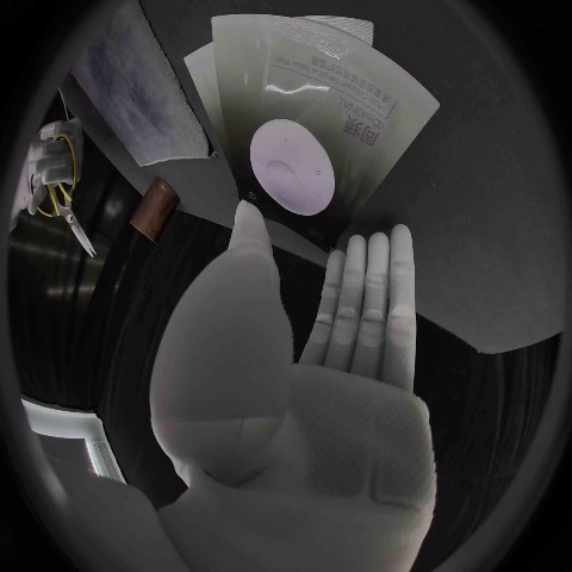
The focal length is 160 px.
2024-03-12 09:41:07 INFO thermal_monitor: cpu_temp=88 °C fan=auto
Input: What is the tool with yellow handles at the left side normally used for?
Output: It is normally used for cutting things.
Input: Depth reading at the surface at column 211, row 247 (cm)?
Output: 78.8
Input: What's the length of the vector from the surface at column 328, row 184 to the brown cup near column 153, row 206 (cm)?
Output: 38.1
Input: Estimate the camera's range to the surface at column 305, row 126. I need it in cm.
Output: 8.4
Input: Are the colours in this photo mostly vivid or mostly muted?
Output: Mostly muted
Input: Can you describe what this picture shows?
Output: A fisheye view shows a pale robotic or gloved hand reaching towards a fan-shaped packet with a pale oval on it, with yellow-handled scissors and a small brown cylinder off to the left on a dark surface.
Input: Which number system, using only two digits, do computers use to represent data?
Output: Binary
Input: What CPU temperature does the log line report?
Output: The log line reports a CPU temperature of 88 °C.
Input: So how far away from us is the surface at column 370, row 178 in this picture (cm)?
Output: 9.1
